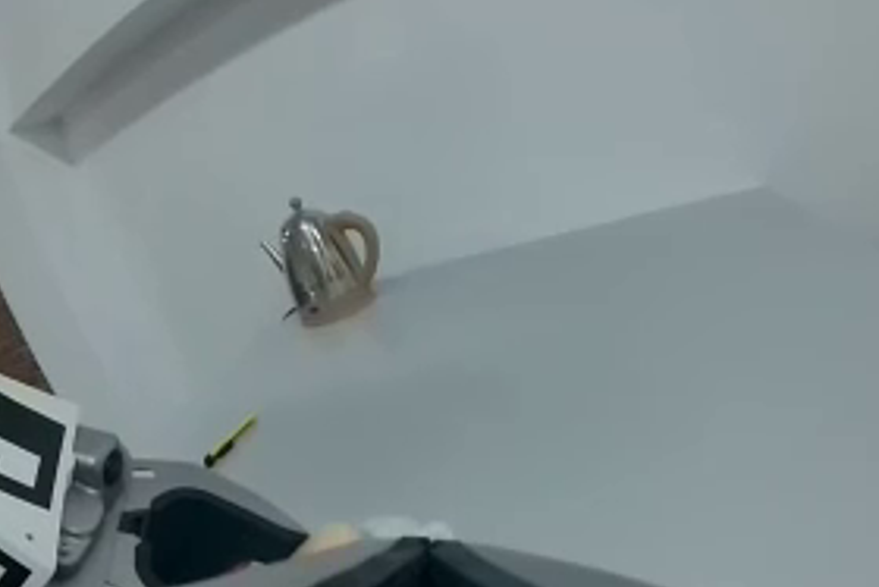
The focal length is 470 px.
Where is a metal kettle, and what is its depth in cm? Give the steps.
Location: (328, 274)
Endpoints: (288, 274), (371, 230)
Apparent size = √((371 − 288)² + (274 − 230)²) = 94 px
True size ≈ 17.7 cm
Distance from the camera = focal length × true size ÷ apparent size = 470 × 17.7 ÷ 94 = 88.5 cm
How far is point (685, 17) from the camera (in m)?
0.665
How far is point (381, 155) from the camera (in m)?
0.908
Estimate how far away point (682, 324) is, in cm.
44.2
